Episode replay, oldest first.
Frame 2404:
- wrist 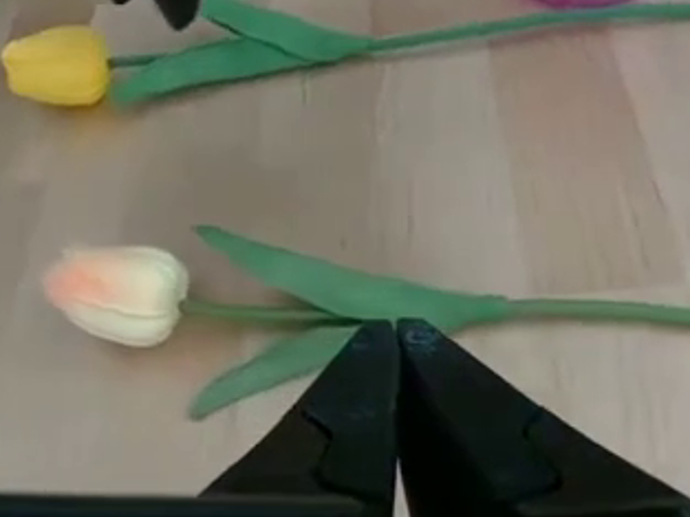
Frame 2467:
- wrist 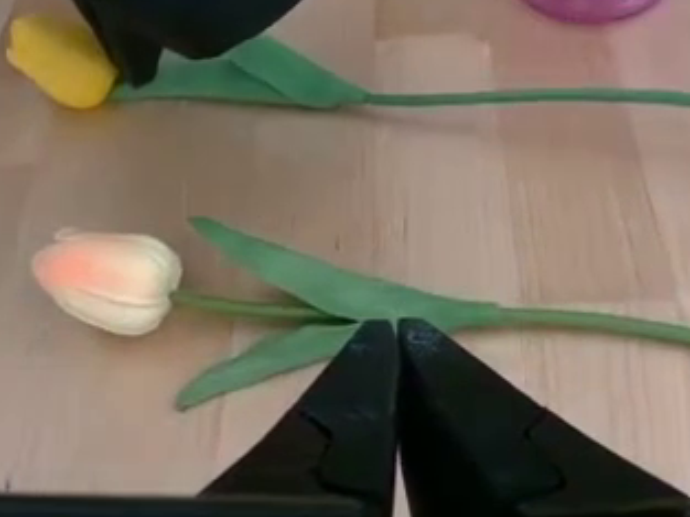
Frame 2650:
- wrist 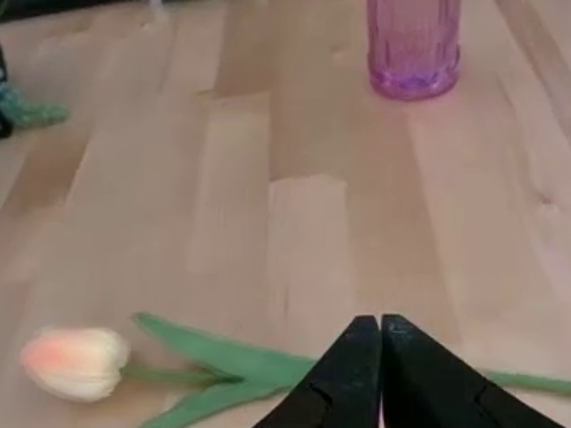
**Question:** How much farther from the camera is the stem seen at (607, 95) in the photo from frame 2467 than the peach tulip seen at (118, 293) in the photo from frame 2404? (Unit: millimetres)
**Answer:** 41 mm

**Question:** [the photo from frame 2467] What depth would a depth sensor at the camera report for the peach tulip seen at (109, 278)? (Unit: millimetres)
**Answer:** 228 mm

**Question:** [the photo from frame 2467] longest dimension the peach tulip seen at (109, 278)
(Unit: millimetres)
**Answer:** 48 mm

